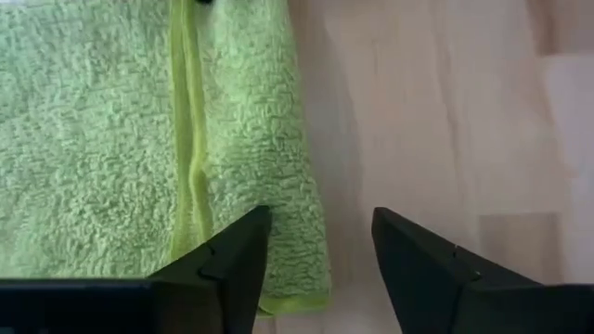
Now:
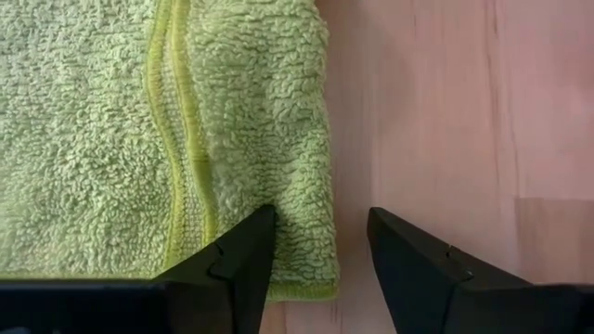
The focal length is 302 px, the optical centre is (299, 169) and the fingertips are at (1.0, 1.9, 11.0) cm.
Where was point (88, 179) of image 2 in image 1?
[91, 223]
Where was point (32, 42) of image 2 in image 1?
[32, 104]
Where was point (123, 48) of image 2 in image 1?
[115, 102]
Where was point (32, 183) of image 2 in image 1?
[39, 232]
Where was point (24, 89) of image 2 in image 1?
[28, 147]
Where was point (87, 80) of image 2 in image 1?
[84, 133]
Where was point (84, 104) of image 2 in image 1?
[83, 155]
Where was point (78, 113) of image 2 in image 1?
[78, 164]
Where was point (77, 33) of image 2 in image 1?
[72, 92]
